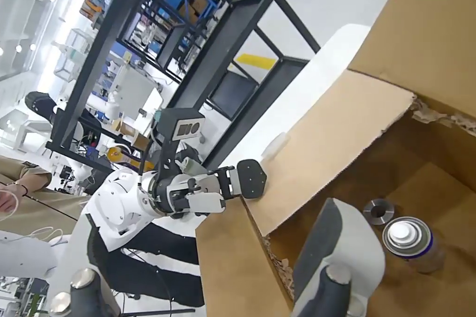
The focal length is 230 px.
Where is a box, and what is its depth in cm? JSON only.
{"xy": [418, 115], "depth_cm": 21.6}
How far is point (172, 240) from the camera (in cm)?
103.0
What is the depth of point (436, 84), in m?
0.196
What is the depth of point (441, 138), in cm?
22.4
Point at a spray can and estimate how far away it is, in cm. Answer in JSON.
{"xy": [409, 238], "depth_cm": 22.7}
